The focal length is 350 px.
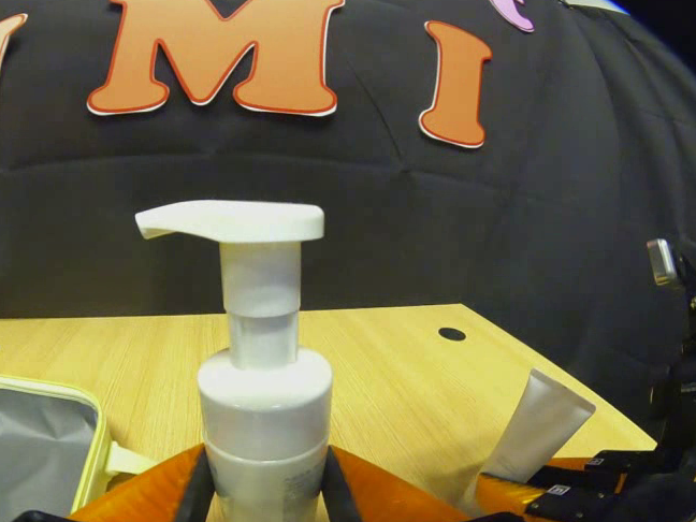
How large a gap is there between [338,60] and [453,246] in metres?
0.471

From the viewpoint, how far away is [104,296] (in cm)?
50.7

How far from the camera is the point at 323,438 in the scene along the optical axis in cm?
10.4

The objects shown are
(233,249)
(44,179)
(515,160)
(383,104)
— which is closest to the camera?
(233,249)

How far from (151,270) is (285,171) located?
29.7 cm

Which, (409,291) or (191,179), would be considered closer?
(191,179)

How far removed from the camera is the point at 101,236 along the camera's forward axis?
0.459 m

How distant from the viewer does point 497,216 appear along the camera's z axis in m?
0.750

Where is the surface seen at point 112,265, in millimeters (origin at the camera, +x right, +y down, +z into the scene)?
(-399, -3, 489)

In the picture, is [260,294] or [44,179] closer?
[260,294]

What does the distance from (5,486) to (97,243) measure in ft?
1.475

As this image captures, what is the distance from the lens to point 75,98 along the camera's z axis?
346 millimetres

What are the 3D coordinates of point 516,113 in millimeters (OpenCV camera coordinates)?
(405, -391, 659)

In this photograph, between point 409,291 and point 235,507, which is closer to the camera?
point 235,507

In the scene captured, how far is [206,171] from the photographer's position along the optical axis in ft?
1.576

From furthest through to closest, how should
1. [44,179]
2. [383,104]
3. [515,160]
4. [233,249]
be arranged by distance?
[515,160], [383,104], [44,179], [233,249]

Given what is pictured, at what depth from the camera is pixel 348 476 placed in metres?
0.105

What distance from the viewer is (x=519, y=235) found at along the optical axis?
0.805m

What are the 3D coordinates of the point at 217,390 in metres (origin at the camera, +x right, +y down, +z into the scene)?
(-0.037, 0.043, 0.088)

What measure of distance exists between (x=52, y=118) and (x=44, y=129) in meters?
0.023

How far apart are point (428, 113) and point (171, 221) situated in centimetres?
61.9

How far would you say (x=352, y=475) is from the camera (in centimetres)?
10.6

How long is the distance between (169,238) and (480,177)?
0.628m
